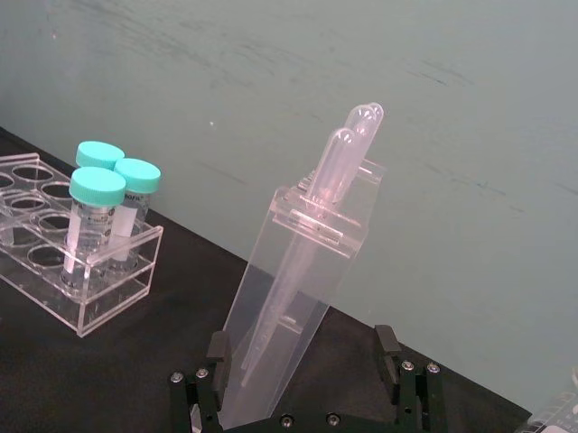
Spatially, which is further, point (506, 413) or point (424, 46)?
point (424, 46)

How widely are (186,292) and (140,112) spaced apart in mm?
519

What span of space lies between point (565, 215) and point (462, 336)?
0.896 feet

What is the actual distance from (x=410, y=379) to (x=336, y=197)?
8.3 centimetres

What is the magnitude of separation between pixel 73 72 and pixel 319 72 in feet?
1.753

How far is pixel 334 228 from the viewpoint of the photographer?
6.25 inches

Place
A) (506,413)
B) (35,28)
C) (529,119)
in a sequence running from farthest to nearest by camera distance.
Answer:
(35,28)
(529,119)
(506,413)

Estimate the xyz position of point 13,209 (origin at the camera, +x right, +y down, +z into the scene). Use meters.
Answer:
(-0.206, -0.006, 0.265)

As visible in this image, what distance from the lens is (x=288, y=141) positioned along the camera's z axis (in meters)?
0.648

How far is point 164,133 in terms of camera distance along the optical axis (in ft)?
2.386

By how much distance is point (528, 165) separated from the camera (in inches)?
20.90

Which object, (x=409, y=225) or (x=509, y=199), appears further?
(x=409, y=225)

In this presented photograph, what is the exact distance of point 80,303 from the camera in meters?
0.253

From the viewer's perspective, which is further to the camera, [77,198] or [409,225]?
[409,225]

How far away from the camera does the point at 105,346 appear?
0.271m

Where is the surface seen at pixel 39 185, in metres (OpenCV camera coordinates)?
(-0.216, -0.028, 0.307)

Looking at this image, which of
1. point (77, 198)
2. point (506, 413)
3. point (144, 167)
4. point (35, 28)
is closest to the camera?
point (77, 198)

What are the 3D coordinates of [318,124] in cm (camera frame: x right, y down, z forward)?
(5.4, -16.1, 61.9)

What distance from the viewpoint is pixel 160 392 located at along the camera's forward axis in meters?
0.255

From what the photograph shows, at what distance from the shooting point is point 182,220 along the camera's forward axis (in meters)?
0.788

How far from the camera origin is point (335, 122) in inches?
23.91

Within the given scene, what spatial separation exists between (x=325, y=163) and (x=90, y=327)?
23.3 cm

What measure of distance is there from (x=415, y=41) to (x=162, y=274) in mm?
484
